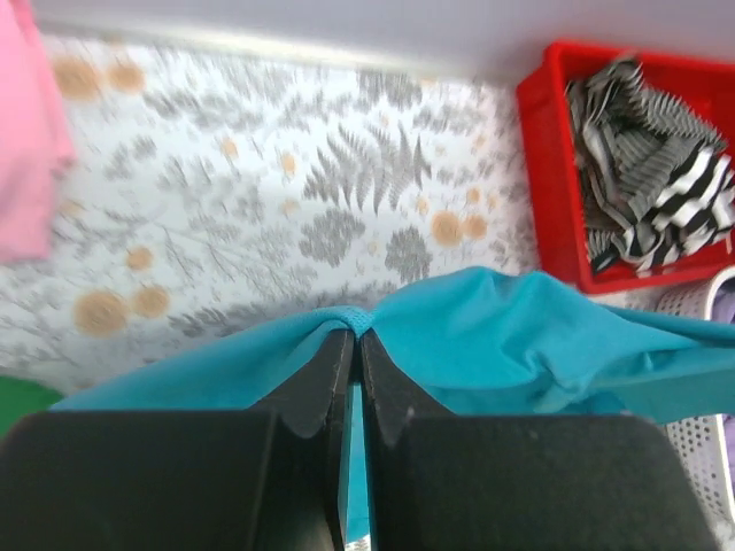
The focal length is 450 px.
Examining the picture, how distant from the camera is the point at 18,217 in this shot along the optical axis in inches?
13.64

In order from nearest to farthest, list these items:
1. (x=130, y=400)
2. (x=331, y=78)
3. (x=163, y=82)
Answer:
1. (x=130, y=400)
2. (x=163, y=82)
3. (x=331, y=78)

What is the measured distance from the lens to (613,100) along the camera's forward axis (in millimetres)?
548

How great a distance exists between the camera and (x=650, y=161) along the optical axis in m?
0.543

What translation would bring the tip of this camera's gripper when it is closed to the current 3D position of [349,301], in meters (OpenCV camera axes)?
(-0.008, 0.004, 0.316)

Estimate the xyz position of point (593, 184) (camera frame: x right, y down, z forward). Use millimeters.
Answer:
(296, -120, 563)

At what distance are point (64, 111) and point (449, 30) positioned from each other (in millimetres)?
388

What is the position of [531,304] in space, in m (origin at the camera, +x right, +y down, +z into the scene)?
(0.104, 0.015, 0.271)

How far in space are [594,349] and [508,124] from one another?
14.45 inches

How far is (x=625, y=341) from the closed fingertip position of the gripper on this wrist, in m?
0.229

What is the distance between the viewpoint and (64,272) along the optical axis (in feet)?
1.214

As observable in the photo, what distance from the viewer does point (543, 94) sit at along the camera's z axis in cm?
51.6

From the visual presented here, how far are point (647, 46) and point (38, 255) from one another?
708 mm

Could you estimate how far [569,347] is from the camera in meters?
0.285

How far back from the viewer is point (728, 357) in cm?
28.5

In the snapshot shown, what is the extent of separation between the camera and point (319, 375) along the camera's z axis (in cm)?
9.7

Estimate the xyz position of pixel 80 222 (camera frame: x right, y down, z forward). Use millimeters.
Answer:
(-235, -49, 377)

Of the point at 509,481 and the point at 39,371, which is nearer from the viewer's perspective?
the point at 509,481

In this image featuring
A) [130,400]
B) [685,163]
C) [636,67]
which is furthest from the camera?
[685,163]

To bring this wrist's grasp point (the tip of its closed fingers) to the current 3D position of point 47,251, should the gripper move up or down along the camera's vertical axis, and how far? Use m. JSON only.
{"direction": "up", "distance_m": 0.040}

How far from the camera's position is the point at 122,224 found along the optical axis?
390mm

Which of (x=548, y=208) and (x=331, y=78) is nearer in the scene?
(x=331, y=78)

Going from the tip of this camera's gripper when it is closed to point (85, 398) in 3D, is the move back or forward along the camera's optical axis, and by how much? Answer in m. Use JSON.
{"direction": "forward", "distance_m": 0.025}

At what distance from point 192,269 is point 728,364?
412mm

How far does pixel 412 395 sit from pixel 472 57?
55.2 centimetres

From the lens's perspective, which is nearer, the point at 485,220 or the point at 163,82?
the point at 163,82

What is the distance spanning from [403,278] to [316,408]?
1.369 ft
